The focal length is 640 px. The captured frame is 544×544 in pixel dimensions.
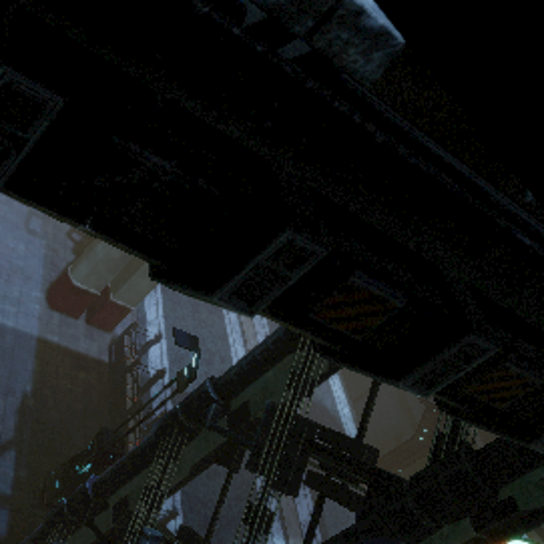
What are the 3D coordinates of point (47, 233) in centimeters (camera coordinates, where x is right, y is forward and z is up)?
(-690, 1887, 120)

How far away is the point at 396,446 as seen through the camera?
22443mm

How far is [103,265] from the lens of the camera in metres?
16.4

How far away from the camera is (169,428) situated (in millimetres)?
9472

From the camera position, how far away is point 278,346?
8.61 m

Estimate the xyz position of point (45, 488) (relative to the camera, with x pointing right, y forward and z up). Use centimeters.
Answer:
(-483, 1381, -443)

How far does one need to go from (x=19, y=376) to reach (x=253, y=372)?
8.68 m

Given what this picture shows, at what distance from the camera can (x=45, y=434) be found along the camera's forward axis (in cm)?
1488

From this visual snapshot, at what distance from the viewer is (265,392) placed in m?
9.58

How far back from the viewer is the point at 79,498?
1051 centimetres

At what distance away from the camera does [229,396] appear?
9.15 m

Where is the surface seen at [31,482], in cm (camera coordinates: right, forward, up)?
(-520, 1396, -437)

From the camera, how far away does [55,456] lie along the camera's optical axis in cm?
1476

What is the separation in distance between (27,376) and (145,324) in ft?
16.0
